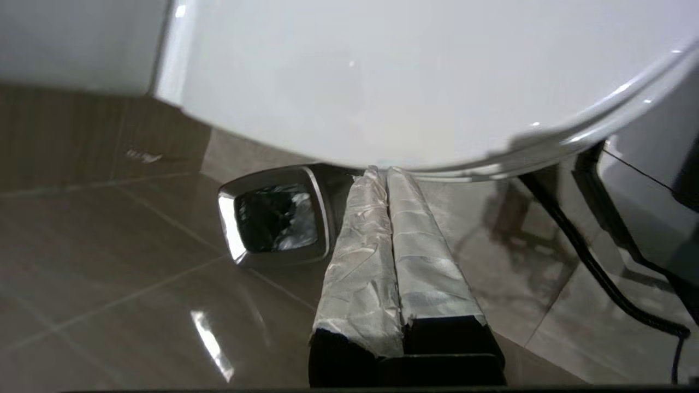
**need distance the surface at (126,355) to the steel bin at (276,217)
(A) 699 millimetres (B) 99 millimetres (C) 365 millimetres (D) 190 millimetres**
(C)

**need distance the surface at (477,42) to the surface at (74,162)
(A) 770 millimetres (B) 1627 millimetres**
(A)

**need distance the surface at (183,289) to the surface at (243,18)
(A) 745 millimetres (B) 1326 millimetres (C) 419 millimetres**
(C)

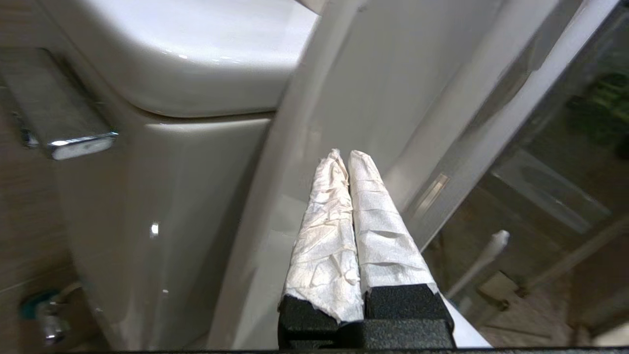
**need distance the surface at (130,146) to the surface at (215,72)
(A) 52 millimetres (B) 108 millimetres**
(A)

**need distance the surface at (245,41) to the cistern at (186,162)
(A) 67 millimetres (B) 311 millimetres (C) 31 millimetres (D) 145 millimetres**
(A)

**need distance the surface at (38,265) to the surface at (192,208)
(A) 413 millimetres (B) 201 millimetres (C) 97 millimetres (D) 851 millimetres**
(A)

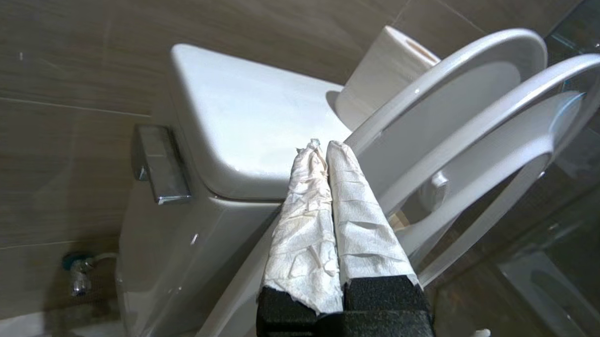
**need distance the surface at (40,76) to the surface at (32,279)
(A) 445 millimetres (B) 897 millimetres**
(A)

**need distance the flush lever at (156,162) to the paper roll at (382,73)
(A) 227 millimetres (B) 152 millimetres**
(A)

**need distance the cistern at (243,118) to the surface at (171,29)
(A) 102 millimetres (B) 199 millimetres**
(B)

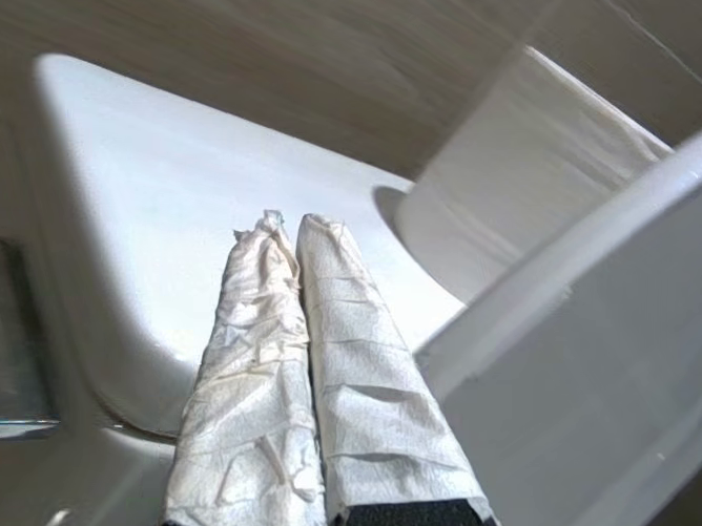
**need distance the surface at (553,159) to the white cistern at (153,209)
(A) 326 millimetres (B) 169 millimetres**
(B)

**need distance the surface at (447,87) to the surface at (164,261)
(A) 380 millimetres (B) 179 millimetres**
(A)

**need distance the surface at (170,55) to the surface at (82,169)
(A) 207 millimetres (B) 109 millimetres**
(A)

